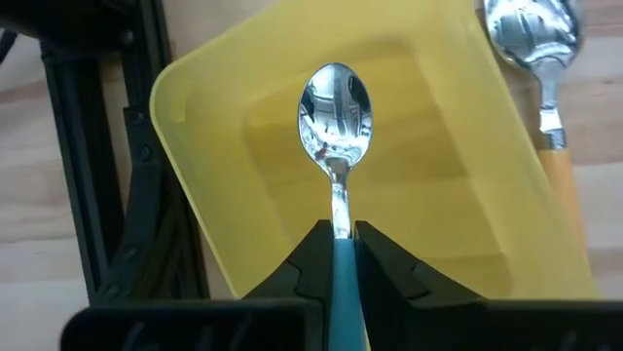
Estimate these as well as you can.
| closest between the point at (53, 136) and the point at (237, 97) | the point at (237, 97) |
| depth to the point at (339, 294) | 83 mm |
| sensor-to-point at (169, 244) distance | 177 mm |
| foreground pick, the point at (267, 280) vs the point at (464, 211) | the point at (267, 280) |
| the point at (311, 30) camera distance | 180 mm |
